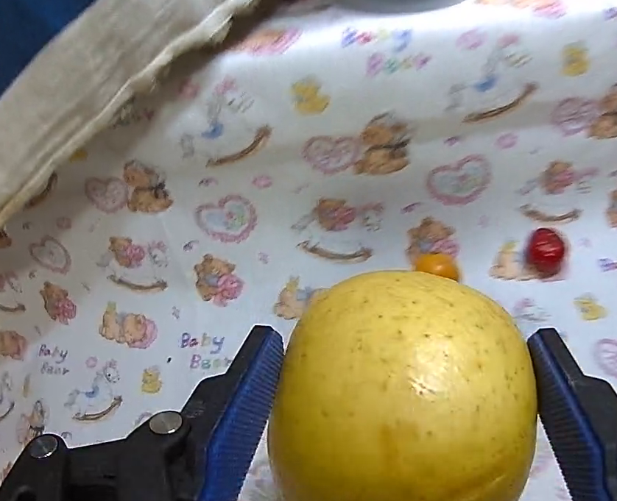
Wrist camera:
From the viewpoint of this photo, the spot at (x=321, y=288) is 272 millimeters away.
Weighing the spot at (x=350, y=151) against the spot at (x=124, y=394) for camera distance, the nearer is the spot at (x=350, y=151).
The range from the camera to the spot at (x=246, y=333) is 271 millimeters.
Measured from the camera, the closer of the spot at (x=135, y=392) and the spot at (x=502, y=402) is the spot at (x=502, y=402).
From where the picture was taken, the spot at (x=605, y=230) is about 242 millimeters away.
